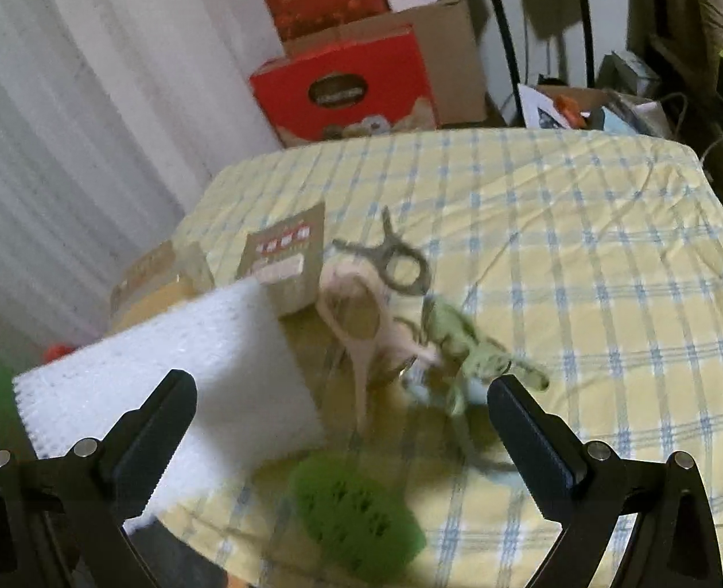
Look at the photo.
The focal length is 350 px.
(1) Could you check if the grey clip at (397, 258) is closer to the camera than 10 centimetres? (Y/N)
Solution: N.
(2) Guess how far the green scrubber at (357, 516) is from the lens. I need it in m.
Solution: Roughly 0.132 metres from the viewpoint.
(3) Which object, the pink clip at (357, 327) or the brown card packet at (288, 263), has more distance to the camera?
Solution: The brown card packet is farther.
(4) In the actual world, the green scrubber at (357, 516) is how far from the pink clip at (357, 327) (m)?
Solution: Best guess: 0.119 metres.
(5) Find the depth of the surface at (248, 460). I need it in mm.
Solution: Looks like 177 millimetres.
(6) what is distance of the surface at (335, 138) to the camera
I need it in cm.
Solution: I'd estimate 63.9 centimetres.
